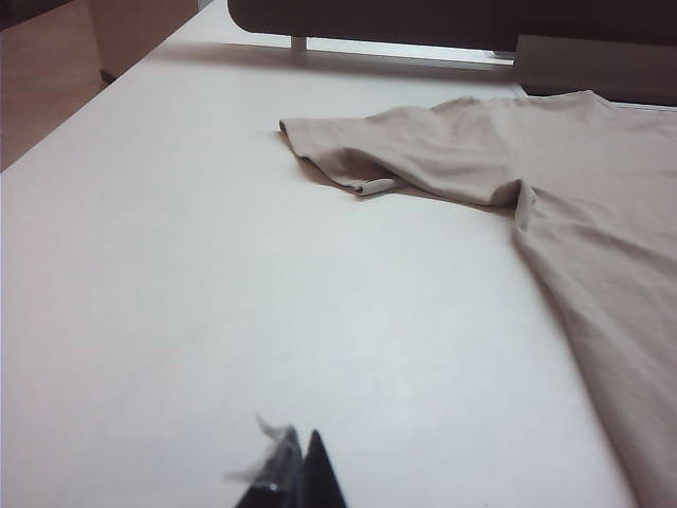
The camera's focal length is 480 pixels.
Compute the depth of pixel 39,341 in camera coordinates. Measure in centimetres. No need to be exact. about 26 centimetres
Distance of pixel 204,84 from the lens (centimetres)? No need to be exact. about 59 centimetres
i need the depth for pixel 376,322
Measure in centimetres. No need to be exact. about 29 centimetres
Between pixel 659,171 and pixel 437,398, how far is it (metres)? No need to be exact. about 0.36 metres
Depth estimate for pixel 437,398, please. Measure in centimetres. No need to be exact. about 25 centimetres
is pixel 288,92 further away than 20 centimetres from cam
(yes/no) yes
